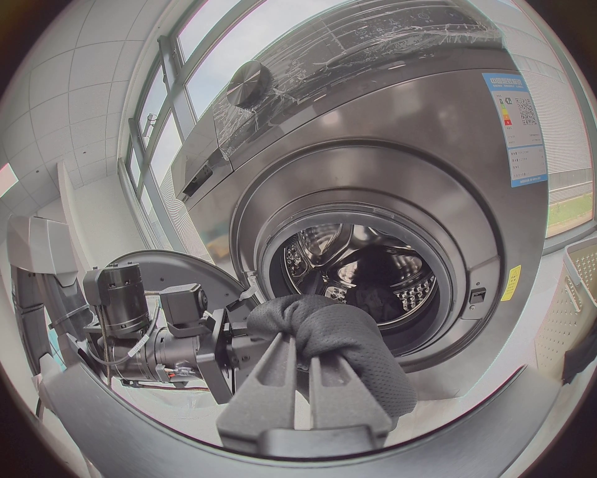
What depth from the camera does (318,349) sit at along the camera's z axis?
0.208 feet

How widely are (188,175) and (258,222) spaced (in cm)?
17.6

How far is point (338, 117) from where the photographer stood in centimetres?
13.0

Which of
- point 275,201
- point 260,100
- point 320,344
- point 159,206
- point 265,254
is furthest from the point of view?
point 159,206

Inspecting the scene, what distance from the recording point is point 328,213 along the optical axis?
18.8cm

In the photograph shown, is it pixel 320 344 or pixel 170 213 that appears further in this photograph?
pixel 170 213

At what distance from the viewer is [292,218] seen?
21.5cm

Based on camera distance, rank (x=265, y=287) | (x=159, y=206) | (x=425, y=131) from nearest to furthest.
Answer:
1. (x=425, y=131)
2. (x=265, y=287)
3. (x=159, y=206)

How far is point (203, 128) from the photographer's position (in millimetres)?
207

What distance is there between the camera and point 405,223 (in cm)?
15.4

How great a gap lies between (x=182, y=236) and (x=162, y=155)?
1137 millimetres

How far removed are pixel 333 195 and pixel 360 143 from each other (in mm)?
63

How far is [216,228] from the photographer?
0.991 feet

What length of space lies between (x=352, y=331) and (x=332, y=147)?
0.159 metres

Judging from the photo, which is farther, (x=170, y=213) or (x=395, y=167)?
(x=170, y=213)

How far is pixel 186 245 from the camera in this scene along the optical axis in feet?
6.732

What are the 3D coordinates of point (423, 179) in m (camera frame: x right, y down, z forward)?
(0.119, -0.057, 0.126)

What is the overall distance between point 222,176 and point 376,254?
49.3 centimetres

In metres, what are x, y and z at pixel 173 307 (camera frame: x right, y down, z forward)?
(-0.128, 0.071, 0.132)

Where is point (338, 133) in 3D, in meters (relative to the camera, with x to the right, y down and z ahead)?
(0.038, -0.103, 0.139)

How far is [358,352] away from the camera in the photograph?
0.059 meters

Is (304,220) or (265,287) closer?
(304,220)

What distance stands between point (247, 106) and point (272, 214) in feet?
0.478
